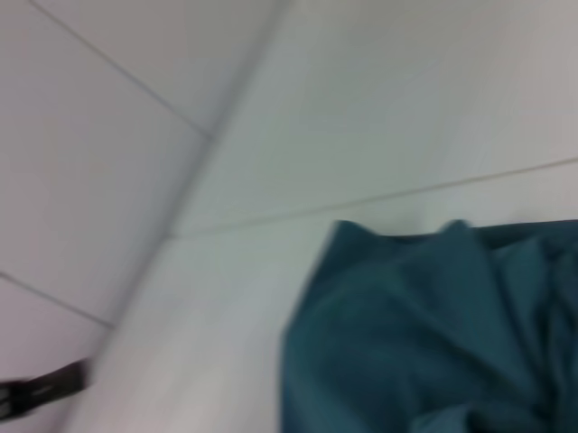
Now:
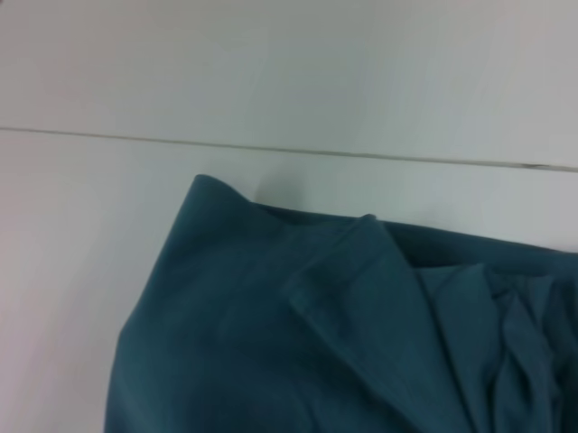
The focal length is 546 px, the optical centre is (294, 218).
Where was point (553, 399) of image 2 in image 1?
out of view
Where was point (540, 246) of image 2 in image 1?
out of view
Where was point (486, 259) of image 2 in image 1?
[561, 236]
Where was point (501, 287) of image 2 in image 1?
[557, 250]
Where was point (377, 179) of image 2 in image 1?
[474, 195]
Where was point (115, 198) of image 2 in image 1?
[293, 255]
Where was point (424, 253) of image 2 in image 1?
[513, 243]
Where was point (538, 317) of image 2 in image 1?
out of view
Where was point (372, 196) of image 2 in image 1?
[472, 209]
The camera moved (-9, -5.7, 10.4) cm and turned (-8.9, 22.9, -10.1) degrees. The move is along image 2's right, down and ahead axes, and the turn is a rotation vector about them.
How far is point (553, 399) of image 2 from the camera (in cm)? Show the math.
Match in image 1: out of view, so can't triangulate
Depth ≈ 26.4 cm
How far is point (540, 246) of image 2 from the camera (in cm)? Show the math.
Match in image 1: out of view, so can't triangulate
Depth ≈ 32.1 cm
